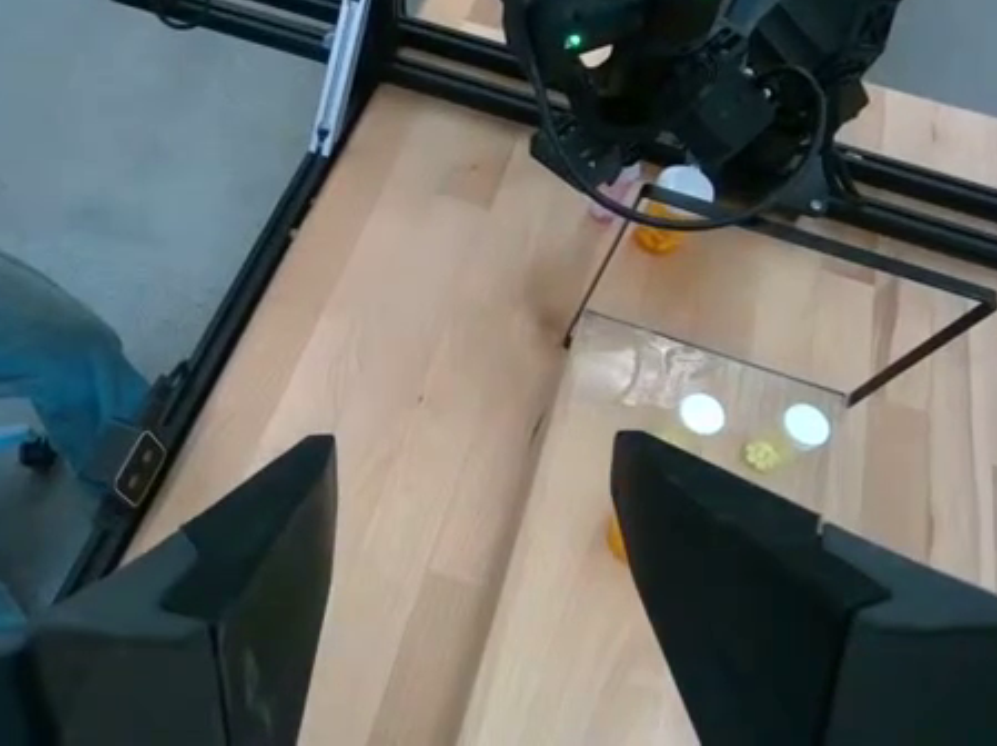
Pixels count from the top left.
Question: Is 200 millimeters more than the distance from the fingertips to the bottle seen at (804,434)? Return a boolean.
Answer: False

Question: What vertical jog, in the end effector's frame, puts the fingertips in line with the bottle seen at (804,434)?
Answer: Down by 143 millimeters

